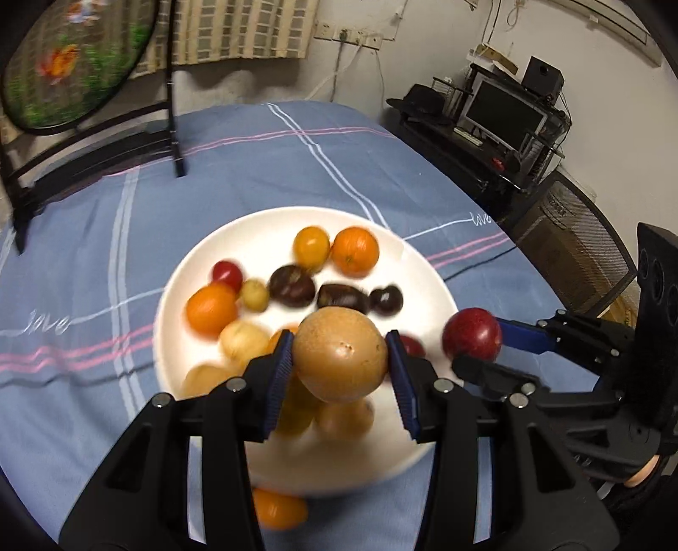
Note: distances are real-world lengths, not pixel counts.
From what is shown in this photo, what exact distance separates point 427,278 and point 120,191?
43.8cm

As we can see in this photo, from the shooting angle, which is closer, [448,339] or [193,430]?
[193,430]

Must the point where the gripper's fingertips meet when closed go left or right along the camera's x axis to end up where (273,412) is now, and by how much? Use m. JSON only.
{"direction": "left", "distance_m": 0.021}

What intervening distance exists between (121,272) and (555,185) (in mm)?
1467

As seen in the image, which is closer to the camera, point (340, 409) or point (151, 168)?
point (340, 409)

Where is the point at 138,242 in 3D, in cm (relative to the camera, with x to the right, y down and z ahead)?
(-22.8, -3.0, 23.2)

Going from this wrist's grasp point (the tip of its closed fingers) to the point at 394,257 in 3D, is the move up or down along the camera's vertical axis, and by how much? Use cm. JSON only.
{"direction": "up", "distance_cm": 4.7}

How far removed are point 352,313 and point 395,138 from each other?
515 millimetres

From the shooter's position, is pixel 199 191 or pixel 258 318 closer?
pixel 258 318

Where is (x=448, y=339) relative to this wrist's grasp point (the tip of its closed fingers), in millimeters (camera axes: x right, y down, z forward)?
(65, 6, 9)

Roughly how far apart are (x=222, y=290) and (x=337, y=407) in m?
0.11

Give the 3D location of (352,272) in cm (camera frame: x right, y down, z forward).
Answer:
(1.3, 0.3, 24.4)

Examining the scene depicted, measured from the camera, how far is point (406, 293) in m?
0.25

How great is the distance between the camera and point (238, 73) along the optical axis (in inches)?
29.20

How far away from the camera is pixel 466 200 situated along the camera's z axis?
1.326 feet

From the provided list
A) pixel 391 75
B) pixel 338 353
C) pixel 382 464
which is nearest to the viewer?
pixel 338 353

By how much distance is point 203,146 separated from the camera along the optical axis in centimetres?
37.0

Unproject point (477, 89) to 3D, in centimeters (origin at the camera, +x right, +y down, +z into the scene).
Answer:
(77.0, -99.8, 103.7)

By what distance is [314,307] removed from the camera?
0.23 meters

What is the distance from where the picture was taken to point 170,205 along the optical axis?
0.28m

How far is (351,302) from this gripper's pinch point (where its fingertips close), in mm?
74

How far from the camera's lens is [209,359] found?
17.6cm

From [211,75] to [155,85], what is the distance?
22.5 cm

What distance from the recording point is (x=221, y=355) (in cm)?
18.2

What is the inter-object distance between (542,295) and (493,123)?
3.997ft

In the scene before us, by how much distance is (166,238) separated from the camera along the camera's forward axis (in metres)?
0.24

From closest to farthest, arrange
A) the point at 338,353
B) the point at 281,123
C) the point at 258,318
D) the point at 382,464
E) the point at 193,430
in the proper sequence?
the point at 193,430
the point at 338,353
the point at 382,464
the point at 258,318
the point at 281,123
